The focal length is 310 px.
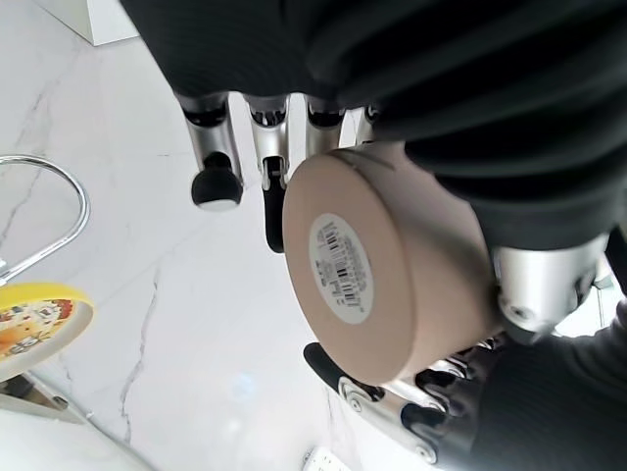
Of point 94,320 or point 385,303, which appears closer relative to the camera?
point 385,303

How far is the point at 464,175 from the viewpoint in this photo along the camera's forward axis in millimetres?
62

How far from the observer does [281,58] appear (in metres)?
0.062

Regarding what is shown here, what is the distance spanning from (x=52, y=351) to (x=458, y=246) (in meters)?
0.550

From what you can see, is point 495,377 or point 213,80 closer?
point 213,80

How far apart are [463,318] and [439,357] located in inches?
0.75

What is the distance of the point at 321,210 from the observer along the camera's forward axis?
131 millimetres

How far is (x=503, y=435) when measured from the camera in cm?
12.8

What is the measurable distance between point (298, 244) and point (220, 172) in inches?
1.98

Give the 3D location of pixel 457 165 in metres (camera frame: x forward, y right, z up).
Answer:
(0.061, 0.028, 0.018)

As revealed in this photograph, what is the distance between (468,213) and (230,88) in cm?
8.3

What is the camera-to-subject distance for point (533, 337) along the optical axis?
10.8cm

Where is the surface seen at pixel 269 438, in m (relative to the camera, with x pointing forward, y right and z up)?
(0.655, -0.103, -0.395)

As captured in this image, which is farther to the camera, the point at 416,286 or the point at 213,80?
the point at 416,286

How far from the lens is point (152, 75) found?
103.3 centimetres

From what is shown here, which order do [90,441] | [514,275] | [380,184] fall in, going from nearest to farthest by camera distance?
[514,275] → [380,184] → [90,441]

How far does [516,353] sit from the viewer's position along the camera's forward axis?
0.142m

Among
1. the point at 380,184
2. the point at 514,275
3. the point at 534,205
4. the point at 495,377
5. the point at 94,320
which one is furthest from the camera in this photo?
the point at 94,320

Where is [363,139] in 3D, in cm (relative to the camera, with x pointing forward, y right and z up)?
(12.9, 1.9, 4.8)

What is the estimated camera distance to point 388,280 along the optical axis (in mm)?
109

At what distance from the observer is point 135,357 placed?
24.81 inches

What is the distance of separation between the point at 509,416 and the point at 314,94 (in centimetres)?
14.9

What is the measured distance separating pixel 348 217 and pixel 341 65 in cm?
6.6
